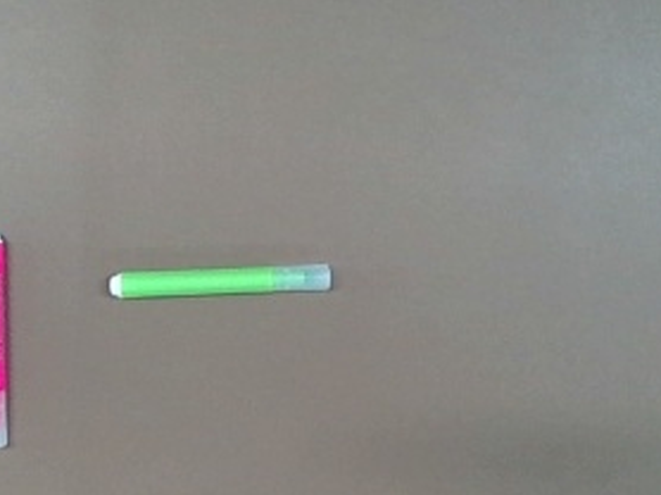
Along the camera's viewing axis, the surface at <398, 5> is 571 mm out.
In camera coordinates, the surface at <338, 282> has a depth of 574 mm.
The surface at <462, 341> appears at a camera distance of 588 mm.
